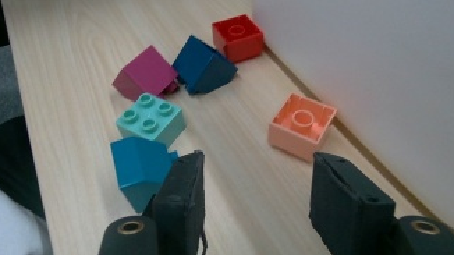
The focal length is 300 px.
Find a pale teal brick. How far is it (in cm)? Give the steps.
Pixel: (149, 117)
Opposite edges: (123, 112), (185, 125)
Span in pixels = √((185 − 123)² + (125 − 112)²) = 63 px
Physical span ≈ 4.0 cm
Depth = focal length × physical span / span in pixels = 300 × 4.0 / 63 = 19.0 cm
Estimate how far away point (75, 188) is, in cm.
18.8
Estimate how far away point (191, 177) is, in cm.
8.5
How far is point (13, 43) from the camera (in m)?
0.278
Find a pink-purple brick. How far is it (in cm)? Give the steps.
Pixel: (145, 73)
Opposite edges: (127, 97), (167, 62)
Span in pixels = √((167 − 127)² + (97 − 62)²) = 53 px
Physical span ≈ 4.0 cm
Depth = focal length × physical span / span in pixels = 300 × 4.0 / 53 = 22.6 cm
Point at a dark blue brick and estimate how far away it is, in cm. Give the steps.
Pixel: (206, 63)
Opposite edges: (178, 55), (223, 85)
Span in pixels = √((223 − 178)² + (85 − 55)²) = 54 px
Physical span ≈ 4.0 cm
Depth = focal length × physical span / span in pixels = 300 × 4.0 / 54 = 22.2 cm
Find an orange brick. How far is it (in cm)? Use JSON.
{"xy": [301, 126], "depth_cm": 18.2}
